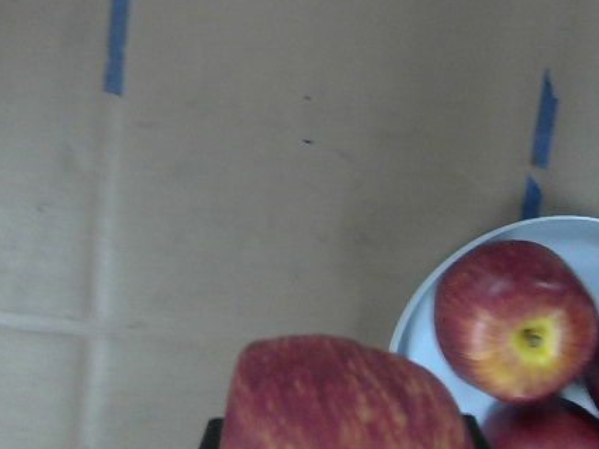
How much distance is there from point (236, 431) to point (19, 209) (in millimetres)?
281

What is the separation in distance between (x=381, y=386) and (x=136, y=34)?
0.278 metres

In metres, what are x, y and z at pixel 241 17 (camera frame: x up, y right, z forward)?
(0.110, -0.031, 0.345)

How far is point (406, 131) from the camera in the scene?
0.356m

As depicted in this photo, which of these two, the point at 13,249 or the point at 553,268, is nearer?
the point at 553,268

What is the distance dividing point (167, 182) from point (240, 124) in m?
0.051

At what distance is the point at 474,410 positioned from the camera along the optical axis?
370 millimetres

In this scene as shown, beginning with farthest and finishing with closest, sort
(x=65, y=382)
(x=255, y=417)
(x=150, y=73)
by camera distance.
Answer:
(x=65, y=382), (x=150, y=73), (x=255, y=417)

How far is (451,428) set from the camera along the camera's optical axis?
12.4 centimetres

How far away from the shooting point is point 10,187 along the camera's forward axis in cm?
35.7

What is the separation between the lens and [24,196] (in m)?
0.358

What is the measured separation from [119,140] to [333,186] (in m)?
0.119

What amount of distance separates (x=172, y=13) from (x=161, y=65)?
0.091 feet

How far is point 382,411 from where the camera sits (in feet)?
0.390

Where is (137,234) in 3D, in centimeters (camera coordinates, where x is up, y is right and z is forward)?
(-0.5, -9.0, 36.2)

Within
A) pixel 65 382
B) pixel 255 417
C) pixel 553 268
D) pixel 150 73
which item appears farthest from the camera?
pixel 65 382

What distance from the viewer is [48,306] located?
0.367 metres

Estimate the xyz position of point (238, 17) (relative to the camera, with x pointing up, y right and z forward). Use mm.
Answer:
(110, -32, 345)

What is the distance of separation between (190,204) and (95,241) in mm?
57

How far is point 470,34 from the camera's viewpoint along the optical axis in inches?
13.72

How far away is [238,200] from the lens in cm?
36.0

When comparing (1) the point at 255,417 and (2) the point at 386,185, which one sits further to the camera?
(2) the point at 386,185
